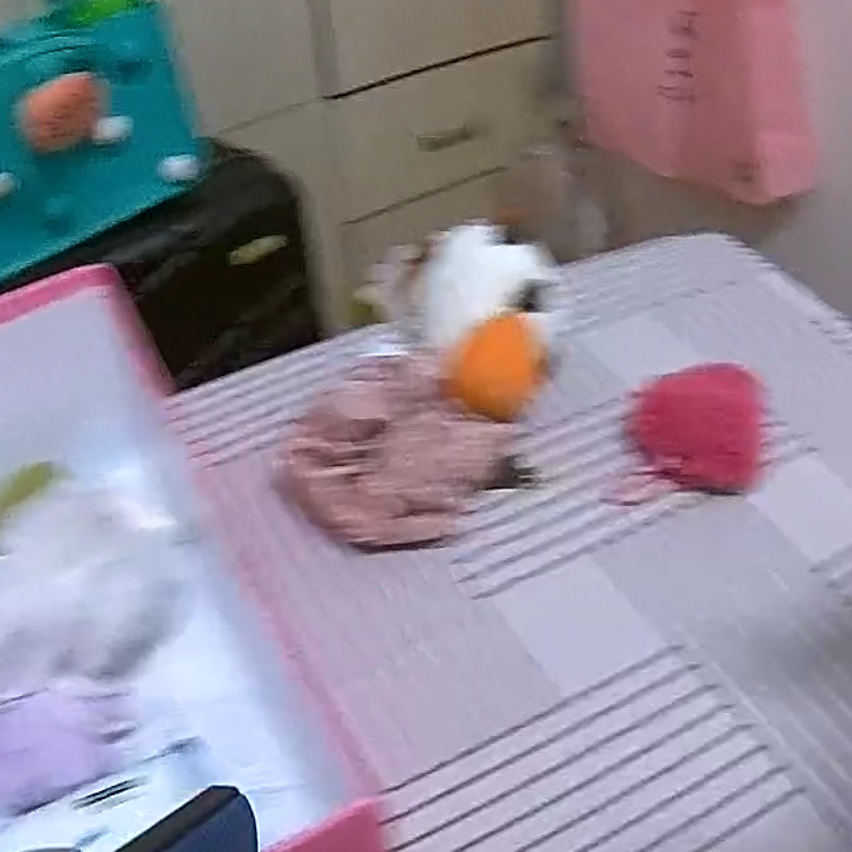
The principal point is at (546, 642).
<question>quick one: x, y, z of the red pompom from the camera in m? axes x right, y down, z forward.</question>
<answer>(0.068, -0.063, 0.421)</answer>
